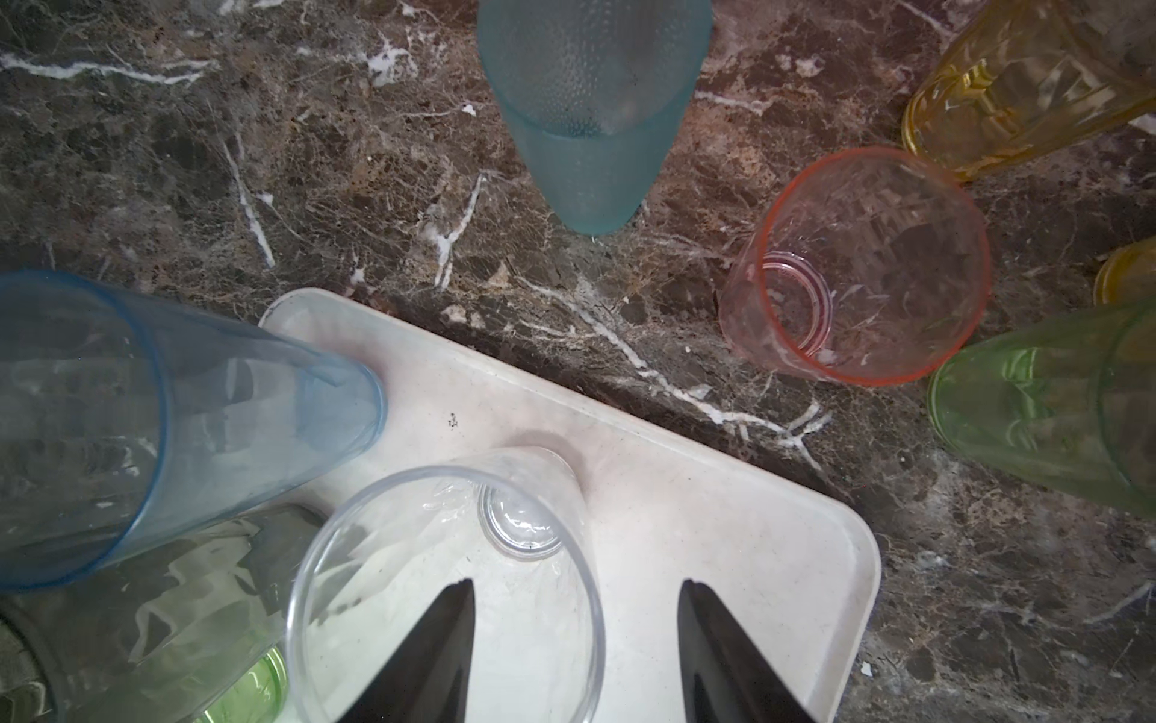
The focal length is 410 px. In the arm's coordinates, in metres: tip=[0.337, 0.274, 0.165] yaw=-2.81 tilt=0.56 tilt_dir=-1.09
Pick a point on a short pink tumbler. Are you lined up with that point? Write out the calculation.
Short pink tumbler: at (820, 322)
Where the gripper would land: (590, 487)
Gap right in the image ≈ 0.136 m
Gap up in the image ≈ 0.091 m
Image right, in the arm's axes = (cos(yaw), sin(yaw)) = (cos(-2.81), sin(-2.81)) = (-0.946, -0.326)
Image up, in the arm's axes = (-sin(yaw), cos(yaw)) = (0.326, -0.946)
Move = gap right * image right + gap up * image up = 0.136 * (-0.946, -0.326) + 0.091 * (0.326, -0.946) = (-0.099, -0.130) m
New position = tip + move = (0.337, 0.274) + (-0.099, -0.130) = (0.238, 0.144) m
Distance to move = sqrt((-0.099)^2 + (-0.130)^2) = 0.163 m
Lined up (within 0.02 m)? 0.163 >= 0.02, so no
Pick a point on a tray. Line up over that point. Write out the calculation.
Tray: at (692, 516)
Where the gripper would land: (590, 487)
Gap right in the image ≈ 0.059 m
Gap up in the image ≈ -0.015 m
Image right, in the arm's axes = (cos(yaw), sin(yaw)) = (cos(-2.81), sin(-2.81)) = (-0.946, -0.326)
Image up, in the arm's axes = (-sin(yaw), cos(yaw)) = (0.326, -0.946)
Move = gap right * image right + gap up * image up = 0.059 * (-0.946, -0.326) + (-0.015) * (0.326, -0.946) = (-0.061, -0.005) m
New position = tip + move = (0.337, 0.274) + (-0.061, -0.005) = (0.276, 0.269) m
Distance to move = sqrt((-0.061)^2 + (-0.005)^2) = 0.061 m
Lined up before moving (within 0.02 m)? 0.061 >= 0.02, so no
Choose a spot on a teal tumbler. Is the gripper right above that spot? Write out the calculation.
Teal tumbler: at (592, 66)
Where the gripper would land: (590, 487)
Gap right in the image ≈ 0.006 m
Gap up in the image ≈ 0.149 m
Image right, in the arm's axes = (cos(yaw), sin(yaw)) = (cos(-2.81), sin(-2.81)) = (-0.946, -0.326)
Image up, in the arm's axes = (-sin(yaw), cos(yaw)) = (0.326, -0.946)
Move = gap right * image right + gap up * image up = 0.006 * (-0.946, -0.326) + 0.149 * (0.326, -0.946) = (0.043, -0.143) m
New position = tip + move = (0.337, 0.274) + (0.043, -0.143) = (0.380, 0.131) m
Distance to move = sqrt(0.043^2 + (-0.143)^2) = 0.149 m
Lined up (within 0.02 m)? 0.149 >= 0.02, so no
